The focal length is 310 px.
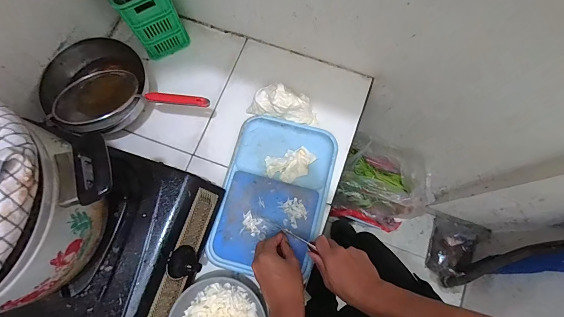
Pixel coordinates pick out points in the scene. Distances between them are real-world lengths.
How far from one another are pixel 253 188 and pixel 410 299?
1.038ft

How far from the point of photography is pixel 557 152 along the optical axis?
0.687 meters

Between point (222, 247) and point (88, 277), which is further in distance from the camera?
point (222, 247)

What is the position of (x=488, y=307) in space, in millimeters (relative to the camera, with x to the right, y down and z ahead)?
(801, 580, 1209)

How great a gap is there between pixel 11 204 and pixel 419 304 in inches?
18.86

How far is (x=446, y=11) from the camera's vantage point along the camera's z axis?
1.528ft

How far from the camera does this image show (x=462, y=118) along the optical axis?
732 mm

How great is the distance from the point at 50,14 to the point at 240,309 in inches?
25.27

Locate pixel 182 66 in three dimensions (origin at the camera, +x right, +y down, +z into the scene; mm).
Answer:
(-224, -208, 704)

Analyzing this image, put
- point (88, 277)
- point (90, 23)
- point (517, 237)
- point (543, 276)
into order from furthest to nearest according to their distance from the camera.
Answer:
point (517, 237) → point (543, 276) → point (90, 23) → point (88, 277)

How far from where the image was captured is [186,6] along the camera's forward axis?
0.697m

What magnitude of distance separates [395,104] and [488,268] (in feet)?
2.595

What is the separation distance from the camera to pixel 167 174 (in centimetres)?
51.5

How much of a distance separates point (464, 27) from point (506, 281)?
1.015 metres

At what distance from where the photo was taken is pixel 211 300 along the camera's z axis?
0.534m

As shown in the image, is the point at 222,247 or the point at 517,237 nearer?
the point at 222,247

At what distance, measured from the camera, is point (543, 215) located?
90.5cm

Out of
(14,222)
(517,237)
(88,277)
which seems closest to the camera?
(14,222)

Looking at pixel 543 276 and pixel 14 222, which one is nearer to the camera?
pixel 14 222

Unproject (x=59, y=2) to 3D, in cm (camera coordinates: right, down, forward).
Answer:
(-42.4, -29.8, 59.4)

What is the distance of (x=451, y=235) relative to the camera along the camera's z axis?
1.354m

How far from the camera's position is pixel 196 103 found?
1.855 feet

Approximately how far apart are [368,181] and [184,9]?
0.671 metres
